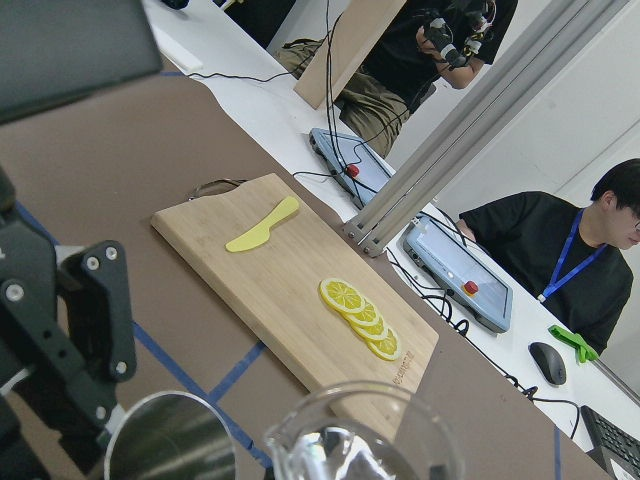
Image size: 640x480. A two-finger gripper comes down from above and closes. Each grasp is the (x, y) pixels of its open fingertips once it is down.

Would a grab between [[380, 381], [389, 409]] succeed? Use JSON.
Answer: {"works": true}

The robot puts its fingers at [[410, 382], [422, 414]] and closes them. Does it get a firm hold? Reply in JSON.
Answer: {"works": false, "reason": "misses"}

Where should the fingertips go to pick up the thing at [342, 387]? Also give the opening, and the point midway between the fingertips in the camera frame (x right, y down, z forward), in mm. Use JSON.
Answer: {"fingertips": [[366, 376], [376, 410]], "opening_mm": 36, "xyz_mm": [51, 157, 471]}

